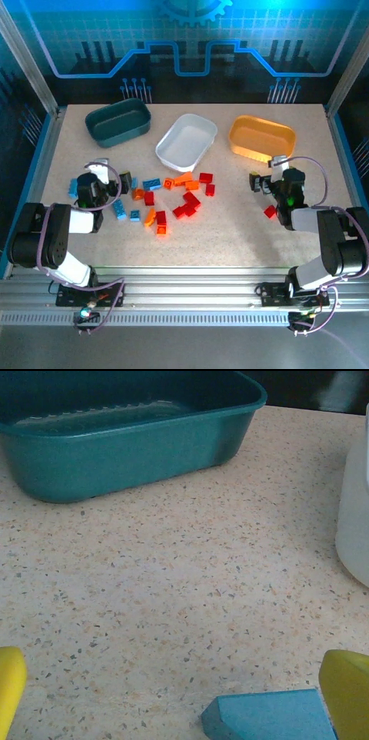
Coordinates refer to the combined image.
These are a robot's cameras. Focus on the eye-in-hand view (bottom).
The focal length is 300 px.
For this image, determine the depth of the surface at (19, 448).
Answer:
approx. 0.181 meters
Would you say the light blue brick near (271, 717) or the surface at (139, 634) is farther from the camera?
Answer:
the surface at (139, 634)
depth of the surface at (4, 538)
Answer:
approx. 0.202 meters
Out of the surface at (356, 544) and the surface at (222, 438), which one is the farther away?
Answer:
the surface at (222, 438)
How far into the scene is the surface at (87, 674), counting from the camera?
Answer:
approx. 0.154 meters
